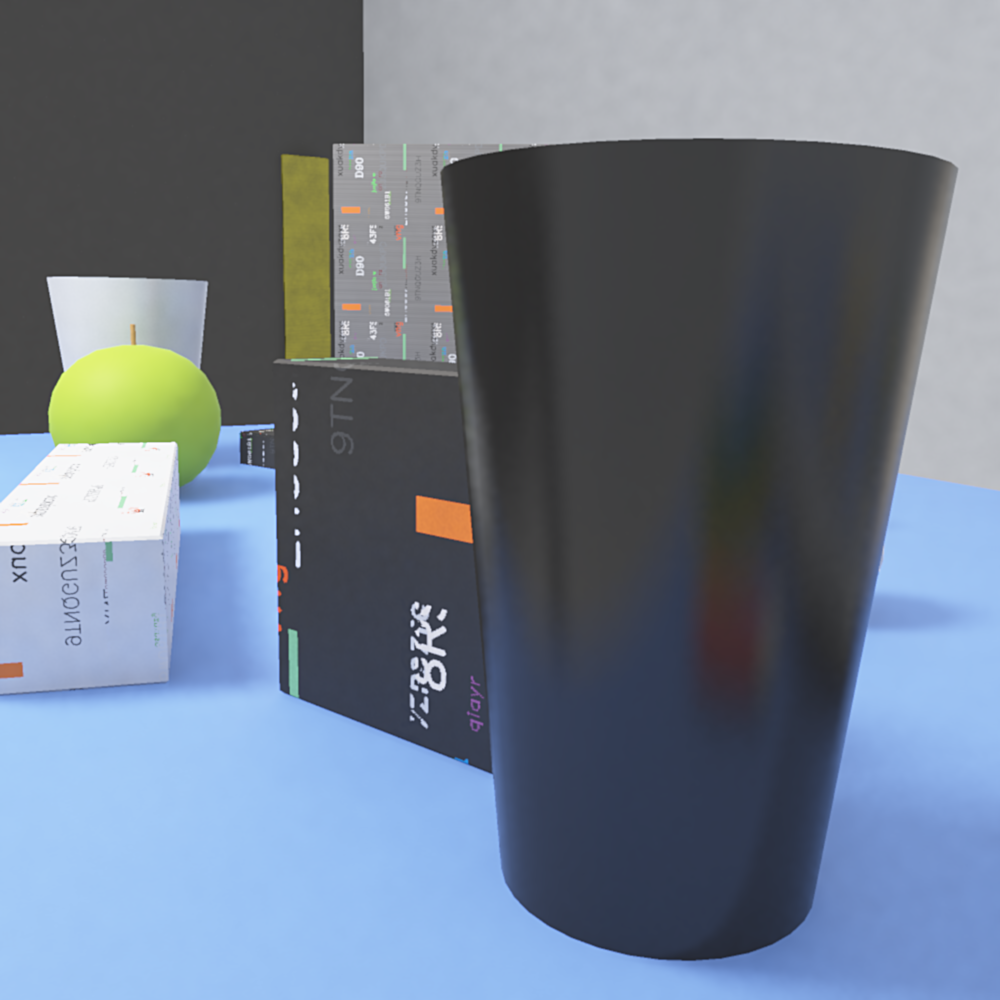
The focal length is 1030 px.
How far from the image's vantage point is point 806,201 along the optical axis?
0.407 feet

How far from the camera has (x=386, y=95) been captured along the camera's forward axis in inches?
143.59

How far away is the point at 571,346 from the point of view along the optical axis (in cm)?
13.4

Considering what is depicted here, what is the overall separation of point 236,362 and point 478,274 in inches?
134.24

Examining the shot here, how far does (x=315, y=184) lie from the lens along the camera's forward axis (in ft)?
11.533

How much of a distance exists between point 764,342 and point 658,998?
9.2 cm

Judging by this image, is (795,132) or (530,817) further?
(795,132)

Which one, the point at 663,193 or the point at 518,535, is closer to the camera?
the point at 663,193

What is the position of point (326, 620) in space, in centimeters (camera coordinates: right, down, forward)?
(-4.0, 2.8, 24.1)

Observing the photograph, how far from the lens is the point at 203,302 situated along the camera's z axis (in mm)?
588

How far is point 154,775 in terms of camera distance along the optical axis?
8.28 inches

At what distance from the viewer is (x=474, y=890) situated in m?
0.171

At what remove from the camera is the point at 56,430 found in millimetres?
484

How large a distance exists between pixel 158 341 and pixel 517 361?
465 mm

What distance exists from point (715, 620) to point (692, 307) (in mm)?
42

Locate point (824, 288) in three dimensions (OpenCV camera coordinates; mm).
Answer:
(40, -26, 128)
